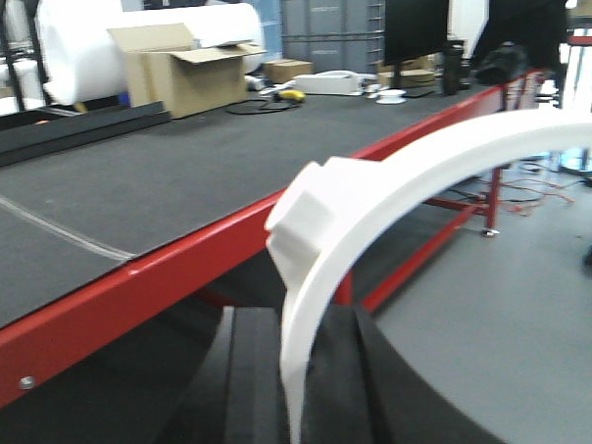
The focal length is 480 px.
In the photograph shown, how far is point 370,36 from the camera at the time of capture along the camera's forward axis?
2.253m

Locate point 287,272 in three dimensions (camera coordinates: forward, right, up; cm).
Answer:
(11.6, -0.2, -1.2)

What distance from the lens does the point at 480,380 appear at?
150.9cm

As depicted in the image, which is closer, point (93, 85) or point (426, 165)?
point (426, 165)

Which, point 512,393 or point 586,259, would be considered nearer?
point 512,393

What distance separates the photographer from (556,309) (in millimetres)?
1773

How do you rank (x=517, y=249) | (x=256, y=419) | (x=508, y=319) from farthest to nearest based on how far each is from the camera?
(x=517, y=249) → (x=508, y=319) → (x=256, y=419)

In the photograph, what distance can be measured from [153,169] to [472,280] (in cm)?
135.1

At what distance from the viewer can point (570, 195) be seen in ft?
8.455

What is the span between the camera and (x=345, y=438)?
0.079 meters

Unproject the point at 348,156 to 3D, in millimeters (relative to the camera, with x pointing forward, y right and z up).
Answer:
(1269, 137, 173)

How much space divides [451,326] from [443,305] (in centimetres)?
13.1

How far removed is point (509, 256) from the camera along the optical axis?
211.8cm

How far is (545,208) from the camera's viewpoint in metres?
2.481

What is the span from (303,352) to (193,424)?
0.027 m

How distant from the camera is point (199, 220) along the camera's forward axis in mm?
967

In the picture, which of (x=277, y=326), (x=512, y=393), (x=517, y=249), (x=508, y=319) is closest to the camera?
(x=277, y=326)

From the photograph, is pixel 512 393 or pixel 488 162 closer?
pixel 488 162

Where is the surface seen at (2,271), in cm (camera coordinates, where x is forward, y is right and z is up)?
(82.8, -49.8, -8.5)

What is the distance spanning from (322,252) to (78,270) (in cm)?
79.7

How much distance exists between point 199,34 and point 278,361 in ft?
6.607

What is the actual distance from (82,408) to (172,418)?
172.0 cm

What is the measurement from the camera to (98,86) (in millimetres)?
1912
